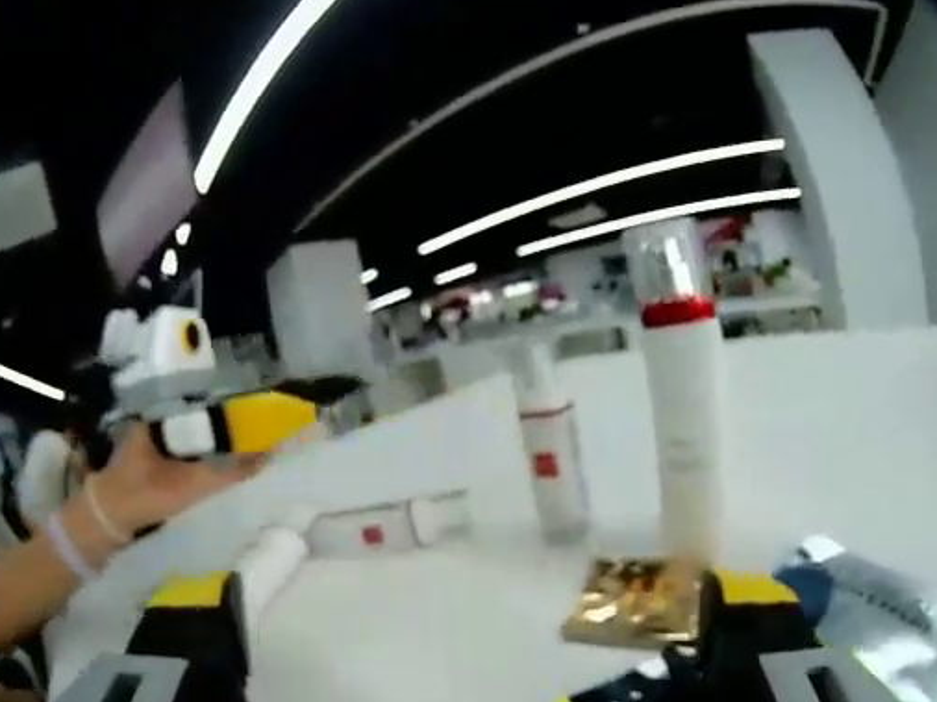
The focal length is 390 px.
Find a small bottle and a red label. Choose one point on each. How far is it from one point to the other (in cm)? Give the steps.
Small bottle: pixel (545, 408), depth ≈ 21.2 cm
Red label: pixel (545, 462), depth ≈ 21.7 cm
Difference in the image plane ≈ 3.0 cm
Depth difference = 21.7 - 21.2 = 0.5 cm
Distance = sqrt(difference in the image plane^2 + depth difference^2) = sqrt(3.0^2 + 0.5^2) = 3.0 cm
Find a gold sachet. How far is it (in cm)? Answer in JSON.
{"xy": [639, 602], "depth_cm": 15.4}
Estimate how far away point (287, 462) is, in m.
0.606
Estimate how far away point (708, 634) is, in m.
0.070
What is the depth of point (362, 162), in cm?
281.5
